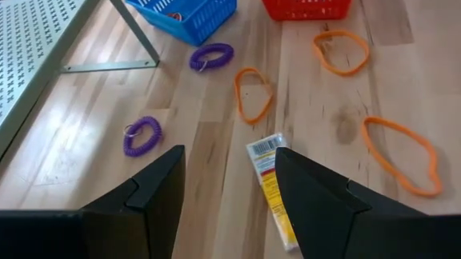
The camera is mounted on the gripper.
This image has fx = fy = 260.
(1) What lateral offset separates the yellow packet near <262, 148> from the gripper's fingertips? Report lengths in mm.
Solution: Right: 42 mm
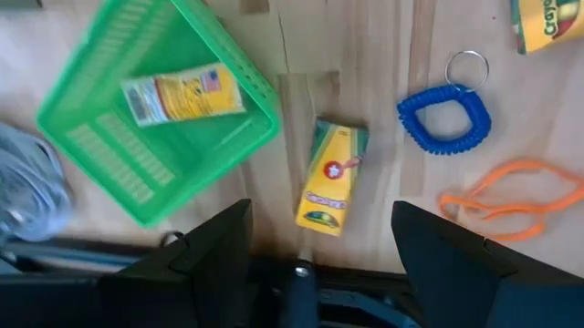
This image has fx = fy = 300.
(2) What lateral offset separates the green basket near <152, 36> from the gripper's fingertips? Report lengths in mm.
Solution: Left: 110 mm
